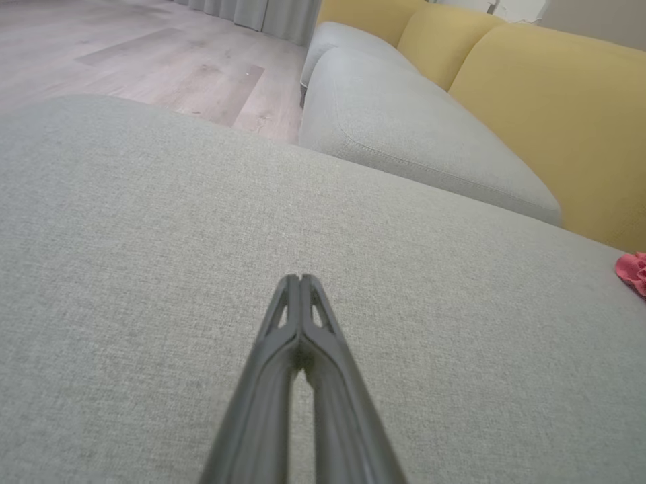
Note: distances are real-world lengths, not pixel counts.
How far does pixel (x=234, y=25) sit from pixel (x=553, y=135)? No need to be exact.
3.15 m
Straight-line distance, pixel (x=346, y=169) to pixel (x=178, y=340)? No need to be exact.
0.31 m
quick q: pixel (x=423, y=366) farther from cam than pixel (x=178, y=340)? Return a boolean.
true
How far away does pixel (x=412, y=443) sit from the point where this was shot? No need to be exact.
0.17 m
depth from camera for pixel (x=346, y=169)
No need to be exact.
0.42 m
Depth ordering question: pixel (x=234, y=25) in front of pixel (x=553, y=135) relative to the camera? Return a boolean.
false
